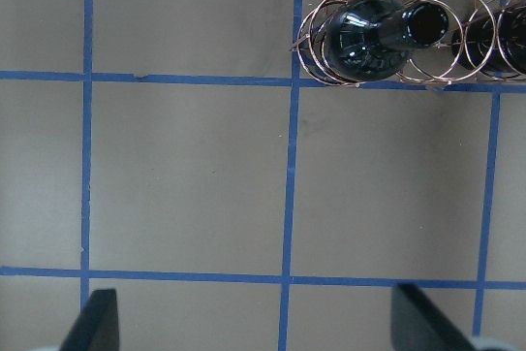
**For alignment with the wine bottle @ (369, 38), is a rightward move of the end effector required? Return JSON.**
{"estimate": true}

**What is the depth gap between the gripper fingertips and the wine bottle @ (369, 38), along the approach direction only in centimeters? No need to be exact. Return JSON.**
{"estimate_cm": 19}

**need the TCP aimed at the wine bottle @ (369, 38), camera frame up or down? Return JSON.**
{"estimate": "up"}

